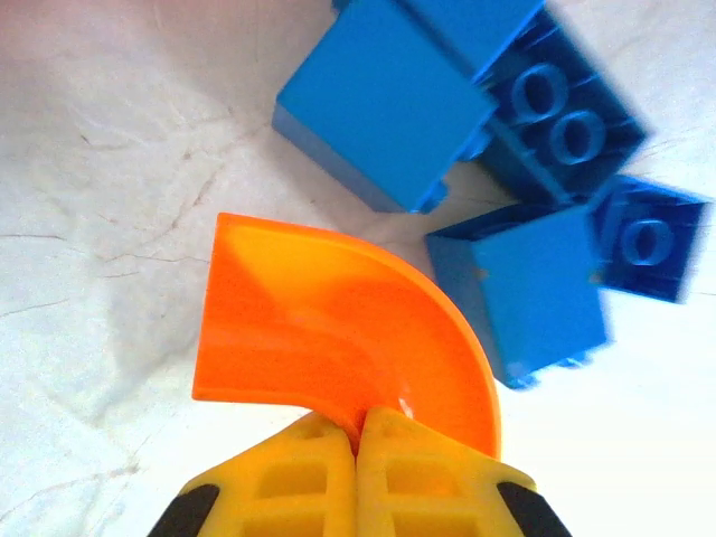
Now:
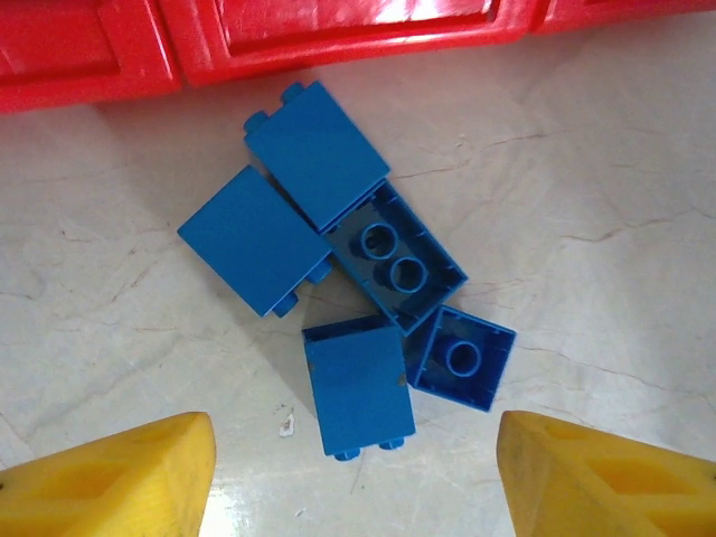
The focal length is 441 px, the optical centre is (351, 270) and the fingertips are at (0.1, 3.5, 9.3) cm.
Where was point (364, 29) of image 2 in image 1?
out of view
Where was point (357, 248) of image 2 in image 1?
[508, 108]
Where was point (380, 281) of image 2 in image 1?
[538, 152]
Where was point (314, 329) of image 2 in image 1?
[445, 230]
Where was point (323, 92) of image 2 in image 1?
out of view
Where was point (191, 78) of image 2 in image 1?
out of view
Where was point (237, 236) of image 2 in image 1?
[366, 95]
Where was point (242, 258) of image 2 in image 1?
[376, 129]
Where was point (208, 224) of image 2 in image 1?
[321, 82]
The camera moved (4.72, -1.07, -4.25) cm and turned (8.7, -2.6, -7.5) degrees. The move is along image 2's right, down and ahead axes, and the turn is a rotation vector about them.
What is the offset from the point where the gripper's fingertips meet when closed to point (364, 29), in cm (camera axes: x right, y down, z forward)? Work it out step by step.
Same point in image 1: out of view, so can't triangulate
Depth: about 13.7 cm
Right of the camera = (x - centre x) * depth / focal length = (364 - 351) * 13.7 / 441 = 0.4 cm
Down from the camera = (y - centre y) * depth / focal length = (29 - 270) * 13.7 / 441 = -7.5 cm
From the fingertips = (right, down, depth) - fingertips = (0.4, -7.5, 13.7) - (0.1, 3.5, 9.3) = (0.3, -11.0, 4.4) cm
Between the fingers? no
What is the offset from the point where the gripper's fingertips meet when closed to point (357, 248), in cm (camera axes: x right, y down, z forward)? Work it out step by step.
Same point in image 1: (508, 108)
Lens distortion: small
Corrected for the turn = (508, 108) rotated by (-8.7, 2.6, 7.5) degrees = (539, 200)
Disparity in x = 539 - 357 = 182 px
Pixels from centre = 539 - 351 = 188 px
Depth = (focal length * move right - pixels from centre * move ahead) / disparity = (441 * 4.72 - 188 * (-4.25)) / 182 = (2081.52 - (-799)) / 182 = 2880.52 / 182 = 15.8 cm
Right of the camera = (x - centre x) * depth / focal length = (357 - 351) * 15.8 / 441 = 0.2 cm
Down from the camera = (y - centre y) * depth / focal length = (248 - 270) * 15.8 / 441 = -0.8 cm
From the fingertips = (right, down, depth) - fingertips = (0.2, -0.8, 15.8) - (0.1, 3.5, 9.3) = (0.1, -4.3, 6.5) cm
Between the fingers? no
